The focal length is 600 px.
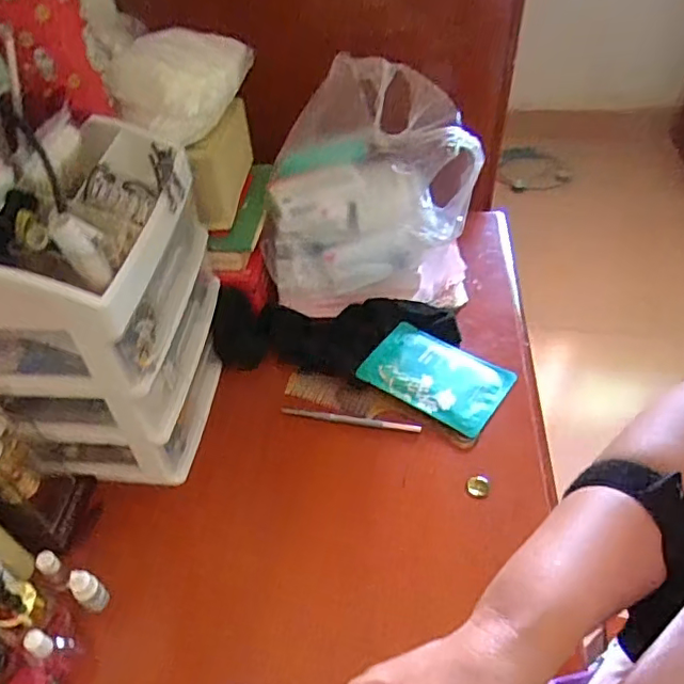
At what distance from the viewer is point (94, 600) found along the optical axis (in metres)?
0.47

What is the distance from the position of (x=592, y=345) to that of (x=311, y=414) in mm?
1720

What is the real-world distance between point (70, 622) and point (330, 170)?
0.54 m

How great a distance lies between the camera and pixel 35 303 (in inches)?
16.26

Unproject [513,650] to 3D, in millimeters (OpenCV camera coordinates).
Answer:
(73, 133, 249)

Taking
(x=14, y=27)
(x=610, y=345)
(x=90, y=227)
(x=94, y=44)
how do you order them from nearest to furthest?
(x=90, y=227) → (x=14, y=27) → (x=94, y=44) → (x=610, y=345)

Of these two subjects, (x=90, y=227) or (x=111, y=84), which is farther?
(x=111, y=84)

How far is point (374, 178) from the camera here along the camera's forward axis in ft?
2.33

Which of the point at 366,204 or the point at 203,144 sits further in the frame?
the point at 366,204

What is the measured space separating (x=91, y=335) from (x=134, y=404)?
8.0 centimetres

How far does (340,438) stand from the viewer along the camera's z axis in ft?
2.01

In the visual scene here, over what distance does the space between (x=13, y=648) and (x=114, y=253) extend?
0.31 metres

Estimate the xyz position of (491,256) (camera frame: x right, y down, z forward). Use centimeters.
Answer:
(19.3, -10.9, 80.1)

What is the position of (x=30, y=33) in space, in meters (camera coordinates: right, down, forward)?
(-0.273, -0.267, 0.533)

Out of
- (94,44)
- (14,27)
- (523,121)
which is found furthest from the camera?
(523,121)

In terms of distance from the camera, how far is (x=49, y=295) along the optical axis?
0.41 meters

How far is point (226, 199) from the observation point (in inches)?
26.36

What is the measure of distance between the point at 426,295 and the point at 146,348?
14.30 inches

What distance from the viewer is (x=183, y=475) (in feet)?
1.87

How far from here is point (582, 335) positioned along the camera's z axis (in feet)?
6.86

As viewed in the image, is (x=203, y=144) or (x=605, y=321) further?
(x=605, y=321)

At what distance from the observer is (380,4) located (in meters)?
0.80

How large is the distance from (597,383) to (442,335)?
1.62m
